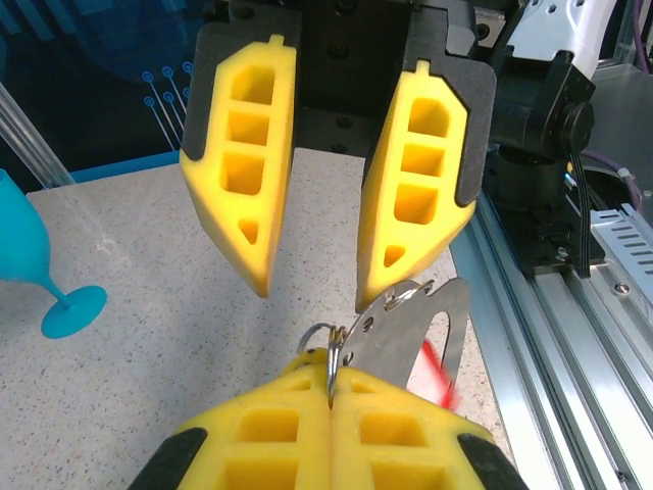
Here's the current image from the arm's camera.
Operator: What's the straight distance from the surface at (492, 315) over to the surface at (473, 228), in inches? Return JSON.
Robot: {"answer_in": 4.3}
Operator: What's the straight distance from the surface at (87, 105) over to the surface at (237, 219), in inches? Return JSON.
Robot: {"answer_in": 29.7}
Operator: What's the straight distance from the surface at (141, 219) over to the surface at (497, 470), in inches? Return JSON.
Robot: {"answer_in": 23.4}
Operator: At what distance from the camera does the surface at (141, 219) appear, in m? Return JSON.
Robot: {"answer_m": 0.568}
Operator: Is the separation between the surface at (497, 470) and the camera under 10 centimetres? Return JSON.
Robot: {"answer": true}
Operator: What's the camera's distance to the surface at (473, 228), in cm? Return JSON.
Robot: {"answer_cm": 41.3}
